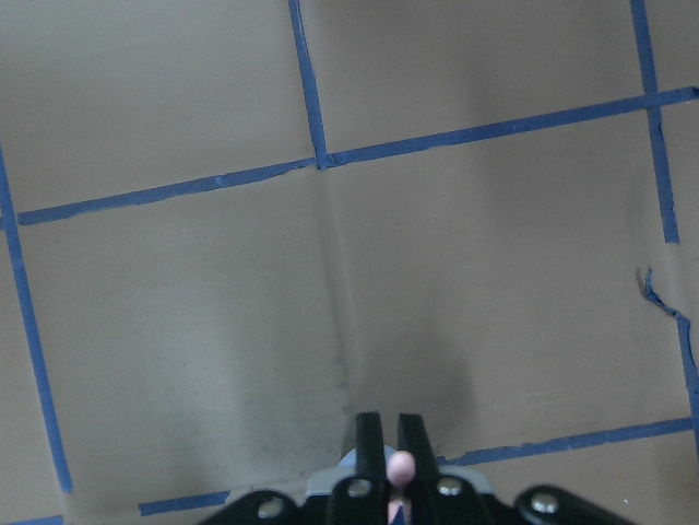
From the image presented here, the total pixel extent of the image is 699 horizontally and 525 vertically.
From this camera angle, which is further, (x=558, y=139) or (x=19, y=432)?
(x=19, y=432)

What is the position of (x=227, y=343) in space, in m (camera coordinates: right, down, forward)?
(-0.097, 0.064, 0.382)

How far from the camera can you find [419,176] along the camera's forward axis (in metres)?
0.369

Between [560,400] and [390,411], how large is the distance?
0.126m

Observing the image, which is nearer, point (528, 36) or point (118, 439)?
point (528, 36)

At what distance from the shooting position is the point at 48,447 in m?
0.392

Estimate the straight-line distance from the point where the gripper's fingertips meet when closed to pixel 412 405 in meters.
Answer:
0.227

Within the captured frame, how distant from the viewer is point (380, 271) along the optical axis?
0.374m

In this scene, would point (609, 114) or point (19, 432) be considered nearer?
point (609, 114)

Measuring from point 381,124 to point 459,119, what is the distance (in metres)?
0.056

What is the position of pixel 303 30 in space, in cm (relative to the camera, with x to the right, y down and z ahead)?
(-3.9, -16.7, 36.7)

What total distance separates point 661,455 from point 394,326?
8.66 inches

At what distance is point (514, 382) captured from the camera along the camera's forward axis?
0.374 metres

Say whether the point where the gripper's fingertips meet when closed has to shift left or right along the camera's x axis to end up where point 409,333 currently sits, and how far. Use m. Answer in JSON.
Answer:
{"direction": "right", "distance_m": 0.029}

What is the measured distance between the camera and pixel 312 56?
368 mm

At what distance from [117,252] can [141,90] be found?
0.122 metres

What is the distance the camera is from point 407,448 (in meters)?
0.138

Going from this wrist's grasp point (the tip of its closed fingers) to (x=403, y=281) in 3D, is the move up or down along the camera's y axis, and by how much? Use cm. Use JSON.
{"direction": "up", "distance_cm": 4.3}

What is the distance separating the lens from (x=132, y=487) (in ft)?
1.284

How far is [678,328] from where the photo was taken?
0.367 metres

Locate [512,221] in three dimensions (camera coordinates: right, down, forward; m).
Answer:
(0.114, -0.027, 0.368)

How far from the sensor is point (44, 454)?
39.3 cm

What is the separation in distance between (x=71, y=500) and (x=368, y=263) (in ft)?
0.981

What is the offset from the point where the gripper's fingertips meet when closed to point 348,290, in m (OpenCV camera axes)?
(-0.016, -0.037, 0.216)

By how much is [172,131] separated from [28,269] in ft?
0.504
